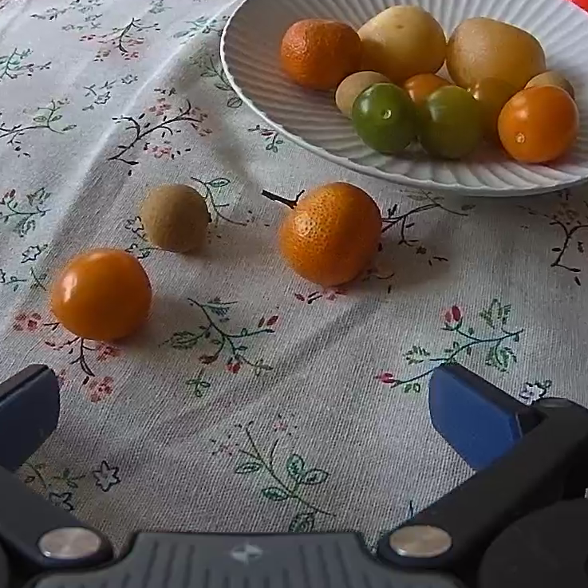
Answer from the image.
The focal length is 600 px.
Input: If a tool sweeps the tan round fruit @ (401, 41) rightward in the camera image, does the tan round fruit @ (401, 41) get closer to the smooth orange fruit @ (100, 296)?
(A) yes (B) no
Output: (B)
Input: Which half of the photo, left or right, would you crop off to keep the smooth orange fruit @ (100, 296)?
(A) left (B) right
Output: (B)
